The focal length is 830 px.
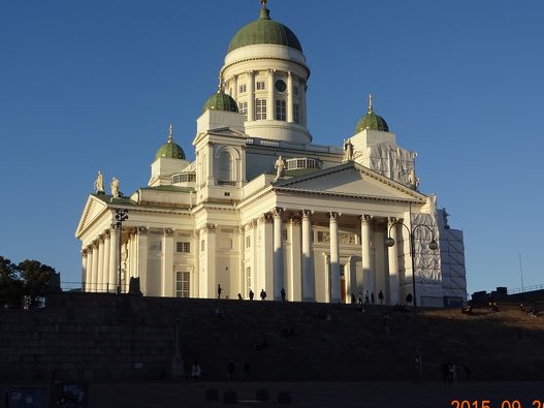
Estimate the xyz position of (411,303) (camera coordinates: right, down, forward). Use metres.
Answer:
(11.54, 8.21, 68.88)

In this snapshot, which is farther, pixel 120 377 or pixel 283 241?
pixel 283 241

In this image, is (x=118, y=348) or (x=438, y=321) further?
(x=438, y=321)

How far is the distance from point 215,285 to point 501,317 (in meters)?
24.1

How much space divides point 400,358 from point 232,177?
30537mm

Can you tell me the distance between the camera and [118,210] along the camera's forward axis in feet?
238

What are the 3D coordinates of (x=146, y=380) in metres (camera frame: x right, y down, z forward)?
(-6.48, 9.09, 42.62)

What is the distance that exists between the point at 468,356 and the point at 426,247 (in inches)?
1028

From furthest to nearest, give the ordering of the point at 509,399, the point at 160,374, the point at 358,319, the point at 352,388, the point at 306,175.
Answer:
the point at 306,175 → the point at 358,319 → the point at 160,374 → the point at 352,388 → the point at 509,399

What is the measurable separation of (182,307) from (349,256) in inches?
922

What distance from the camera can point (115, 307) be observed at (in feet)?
162

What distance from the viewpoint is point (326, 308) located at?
56.7m

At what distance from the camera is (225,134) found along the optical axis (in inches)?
2921

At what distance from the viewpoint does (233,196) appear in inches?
2887

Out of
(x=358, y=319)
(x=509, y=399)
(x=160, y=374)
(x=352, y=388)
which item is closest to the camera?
(x=509, y=399)

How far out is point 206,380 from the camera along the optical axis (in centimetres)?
4223

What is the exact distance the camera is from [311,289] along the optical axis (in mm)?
66882

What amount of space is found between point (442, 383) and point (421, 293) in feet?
103

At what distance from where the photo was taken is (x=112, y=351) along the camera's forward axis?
4281cm

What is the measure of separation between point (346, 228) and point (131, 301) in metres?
26.5

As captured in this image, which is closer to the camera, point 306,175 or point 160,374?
point 160,374

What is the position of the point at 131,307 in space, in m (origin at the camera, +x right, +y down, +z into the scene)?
(-8.58, 6.31, 50.55)

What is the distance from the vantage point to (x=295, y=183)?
67.6 meters
